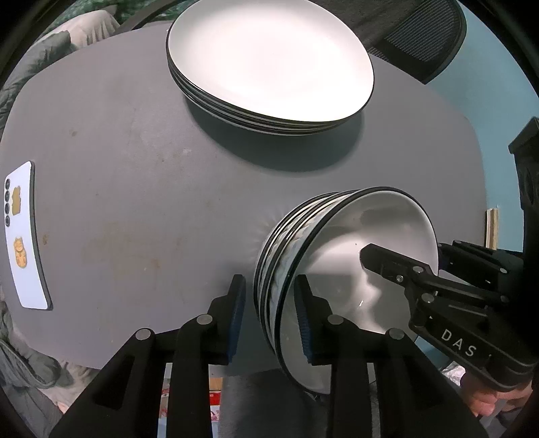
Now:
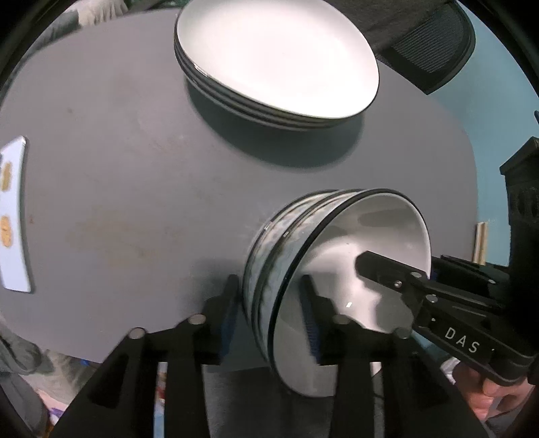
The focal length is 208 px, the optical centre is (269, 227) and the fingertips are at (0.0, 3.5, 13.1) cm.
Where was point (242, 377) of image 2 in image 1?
[263, 380]
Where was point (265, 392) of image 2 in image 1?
[283, 394]
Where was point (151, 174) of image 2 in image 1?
[157, 189]
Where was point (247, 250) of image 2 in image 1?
[258, 252]
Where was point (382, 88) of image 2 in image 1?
[378, 85]
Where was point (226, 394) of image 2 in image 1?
[247, 396]
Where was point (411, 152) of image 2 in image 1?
[413, 147]
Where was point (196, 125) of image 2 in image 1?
[198, 138]
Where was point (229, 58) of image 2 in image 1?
[221, 68]
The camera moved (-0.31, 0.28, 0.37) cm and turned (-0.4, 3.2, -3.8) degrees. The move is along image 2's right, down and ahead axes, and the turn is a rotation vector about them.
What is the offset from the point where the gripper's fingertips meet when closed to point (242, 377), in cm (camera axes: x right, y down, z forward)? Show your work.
Match in image 1: (263, 380)
Lens distortion: too large to triangulate
Estimated depth ~ 16.2 cm
Right of the camera ~ -2.6 cm
Down from the camera ~ 14.6 cm
Offset = (right, down, depth) - fingertips = (-2.6, 14.6, 16.2) - (0.0, 3.5, 13.1) = (-2.6, 11.1, 3.1) cm
If I closed now, would that point be between the fingertips? no
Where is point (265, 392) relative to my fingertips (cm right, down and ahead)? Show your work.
Match in image 1: (283, 394)
Lens distortion: too large to triangulate
Estimated depth ~ 17.2 cm
Right of the camera ~ -0.4 cm
Down from the camera ~ 17.8 cm
Offset = (right, down, depth) - fingertips = (-0.4, 17.8, 17.2) - (0.0, 3.5, 13.1) = (-0.4, 14.3, 4.1) cm
If I closed now, would that point be between the fingertips? no
